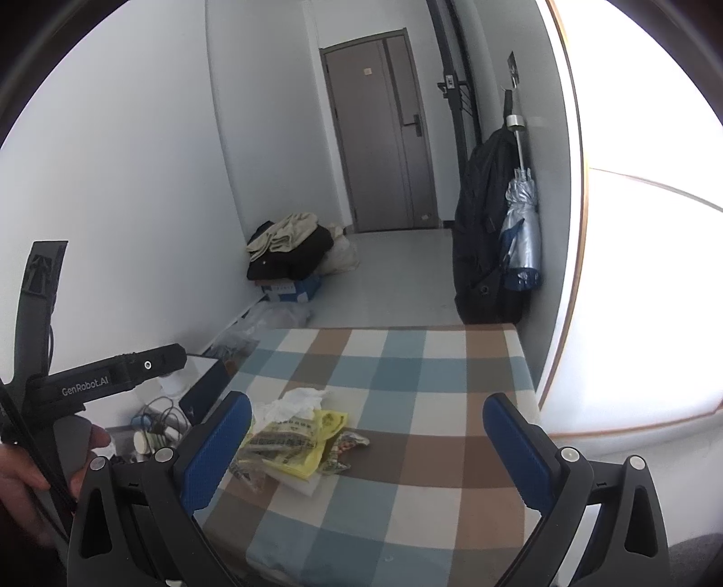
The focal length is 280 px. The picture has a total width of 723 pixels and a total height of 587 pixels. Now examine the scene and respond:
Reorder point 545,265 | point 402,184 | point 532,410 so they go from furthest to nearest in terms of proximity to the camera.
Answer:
point 402,184 → point 545,265 → point 532,410

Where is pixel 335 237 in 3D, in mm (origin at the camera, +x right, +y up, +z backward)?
(-205, 485, -1722)

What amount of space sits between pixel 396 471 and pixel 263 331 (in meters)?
0.962

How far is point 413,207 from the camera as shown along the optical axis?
2419 millimetres

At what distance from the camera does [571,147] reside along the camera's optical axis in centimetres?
22.5

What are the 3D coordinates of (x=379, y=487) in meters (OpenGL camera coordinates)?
(0.011, -0.170, -0.234)

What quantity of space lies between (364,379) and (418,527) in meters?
0.211

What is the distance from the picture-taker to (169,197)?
89.7cm

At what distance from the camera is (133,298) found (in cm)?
79.2

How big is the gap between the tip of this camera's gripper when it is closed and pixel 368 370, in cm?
25.7

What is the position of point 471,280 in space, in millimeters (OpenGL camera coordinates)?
(215, 69, -548)

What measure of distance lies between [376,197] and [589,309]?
2412 mm

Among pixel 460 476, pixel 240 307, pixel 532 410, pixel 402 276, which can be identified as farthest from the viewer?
pixel 402 276

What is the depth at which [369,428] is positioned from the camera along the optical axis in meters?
0.300

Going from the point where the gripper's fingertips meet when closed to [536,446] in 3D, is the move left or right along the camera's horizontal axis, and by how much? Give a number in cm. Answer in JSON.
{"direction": "right", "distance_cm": 5.1}

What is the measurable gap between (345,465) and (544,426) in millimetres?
477

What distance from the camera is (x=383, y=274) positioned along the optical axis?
1704 millimetres

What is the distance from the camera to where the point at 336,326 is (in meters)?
1.289

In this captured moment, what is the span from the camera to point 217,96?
0.991 meters

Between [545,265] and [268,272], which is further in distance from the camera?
[268,272]

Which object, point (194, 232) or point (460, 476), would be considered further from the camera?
point (194, 232)

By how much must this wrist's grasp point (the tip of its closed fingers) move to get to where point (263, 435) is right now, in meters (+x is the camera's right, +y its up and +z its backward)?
(-0.107, -0.087, -0.122)

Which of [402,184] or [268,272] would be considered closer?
[268,272]

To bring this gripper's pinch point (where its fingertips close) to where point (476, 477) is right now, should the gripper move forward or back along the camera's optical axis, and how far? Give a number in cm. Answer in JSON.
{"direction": "forward", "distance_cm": 9.1}

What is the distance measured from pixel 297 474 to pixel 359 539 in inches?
3.35

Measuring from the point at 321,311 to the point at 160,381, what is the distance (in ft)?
2.819

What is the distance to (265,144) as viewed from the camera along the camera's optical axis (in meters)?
1.452
